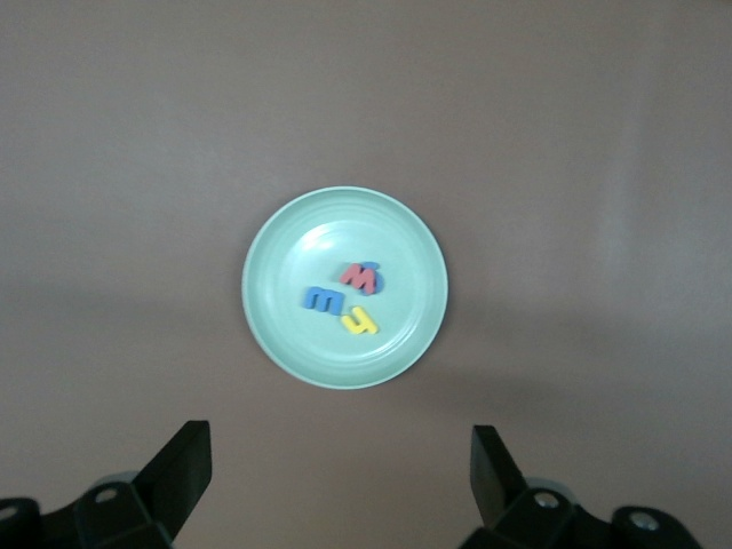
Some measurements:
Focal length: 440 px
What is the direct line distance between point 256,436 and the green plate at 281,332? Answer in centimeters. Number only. 11.9
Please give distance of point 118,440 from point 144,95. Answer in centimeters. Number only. 36.3
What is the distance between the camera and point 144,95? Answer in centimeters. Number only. 44.6
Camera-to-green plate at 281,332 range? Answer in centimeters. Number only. 45.5
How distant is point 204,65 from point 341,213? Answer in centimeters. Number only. 20.4
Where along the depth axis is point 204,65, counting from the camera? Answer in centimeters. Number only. 44.4
